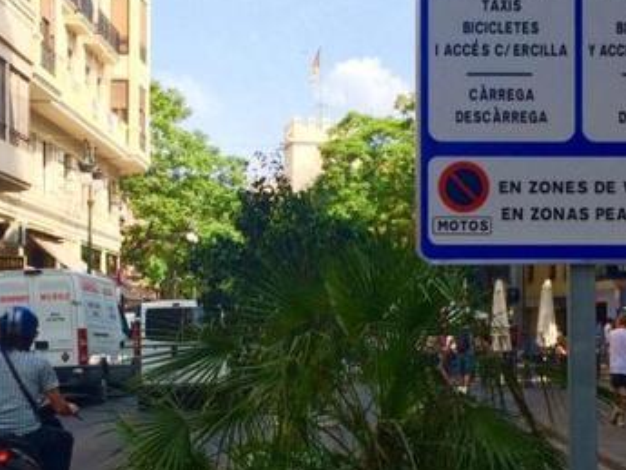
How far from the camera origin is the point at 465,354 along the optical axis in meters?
5.17

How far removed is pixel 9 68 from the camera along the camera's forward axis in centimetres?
3588

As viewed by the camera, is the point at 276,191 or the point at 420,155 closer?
the point at 420,155

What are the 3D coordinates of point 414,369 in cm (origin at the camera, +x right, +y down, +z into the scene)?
(37, 49, 506)

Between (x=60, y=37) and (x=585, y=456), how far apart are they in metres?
42.5

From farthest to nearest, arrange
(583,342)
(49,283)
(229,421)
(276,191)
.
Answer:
(276,191) → (49,283) → (229,421) → (583,342)

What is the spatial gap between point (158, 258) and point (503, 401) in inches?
2283

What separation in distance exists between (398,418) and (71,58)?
43167 millimetres

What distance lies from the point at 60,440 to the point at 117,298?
2243cm

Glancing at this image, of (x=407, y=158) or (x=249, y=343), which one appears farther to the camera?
(x=407, y=158)

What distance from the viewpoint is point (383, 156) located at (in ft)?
217

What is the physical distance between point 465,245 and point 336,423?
1.93 metres

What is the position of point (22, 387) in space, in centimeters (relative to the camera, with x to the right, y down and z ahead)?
(-195, 102, 930)

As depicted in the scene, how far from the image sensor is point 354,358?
5.10 metres

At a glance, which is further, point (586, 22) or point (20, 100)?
point (20, 100)

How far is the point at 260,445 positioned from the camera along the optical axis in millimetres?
5046

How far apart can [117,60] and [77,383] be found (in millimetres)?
29582

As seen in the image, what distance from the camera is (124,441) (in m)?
5.12

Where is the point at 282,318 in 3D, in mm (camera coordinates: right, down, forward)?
(-115, 311, 5171)

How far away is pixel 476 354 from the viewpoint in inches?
204

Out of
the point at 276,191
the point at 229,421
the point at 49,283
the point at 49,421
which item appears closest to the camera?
the point at 229,421

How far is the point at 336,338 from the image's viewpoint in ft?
16.7

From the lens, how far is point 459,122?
333 centimetres
